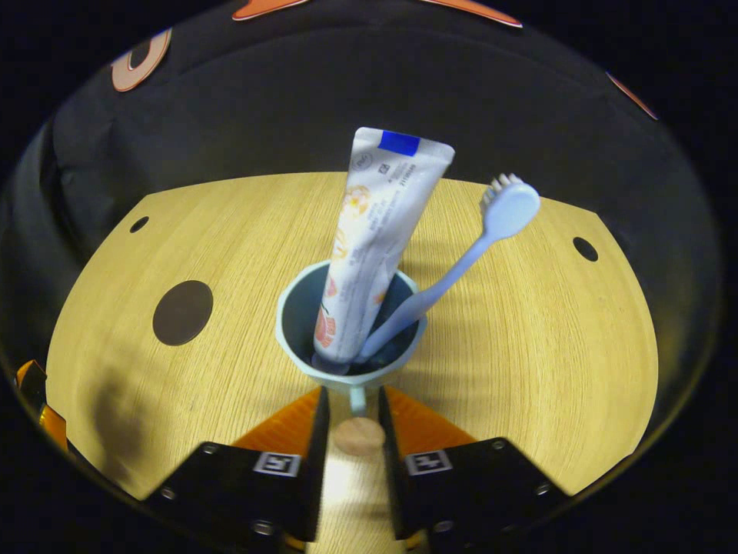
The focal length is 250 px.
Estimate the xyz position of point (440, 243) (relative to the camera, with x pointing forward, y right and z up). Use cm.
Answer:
(31.2, 9.5, 5.0)

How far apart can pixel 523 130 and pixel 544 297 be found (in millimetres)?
294

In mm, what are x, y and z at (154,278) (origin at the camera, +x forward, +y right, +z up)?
(280, -334, 0)

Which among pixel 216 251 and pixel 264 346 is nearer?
pixel 264 346

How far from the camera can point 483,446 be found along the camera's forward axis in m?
0.064

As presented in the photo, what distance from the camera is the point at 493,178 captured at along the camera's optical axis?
0.382 meters

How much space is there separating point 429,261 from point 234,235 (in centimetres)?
28.5

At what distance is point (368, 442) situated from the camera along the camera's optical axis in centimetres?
9.3

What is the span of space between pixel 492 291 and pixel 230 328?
301mm

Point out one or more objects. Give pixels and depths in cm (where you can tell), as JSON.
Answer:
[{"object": "pale blue-green faceted ceramic cup", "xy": [297, 317]}, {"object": "light blue plastic toothbrush", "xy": [462, 261]}, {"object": "light wooden desktop", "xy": [546, 346], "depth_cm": 21.5}, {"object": "short round wooden peg handle", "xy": [358, 435], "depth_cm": 9.6}]

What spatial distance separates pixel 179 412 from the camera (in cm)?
16.3

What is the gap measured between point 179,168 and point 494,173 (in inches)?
26.88

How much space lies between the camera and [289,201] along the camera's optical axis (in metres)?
0.381

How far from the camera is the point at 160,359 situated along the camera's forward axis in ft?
0.657

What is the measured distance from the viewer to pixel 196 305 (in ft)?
0.830

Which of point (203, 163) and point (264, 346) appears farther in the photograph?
point (203, 163)

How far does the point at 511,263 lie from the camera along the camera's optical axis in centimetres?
29.1

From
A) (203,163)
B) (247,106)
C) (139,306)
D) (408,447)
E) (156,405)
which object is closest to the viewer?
(408,447)
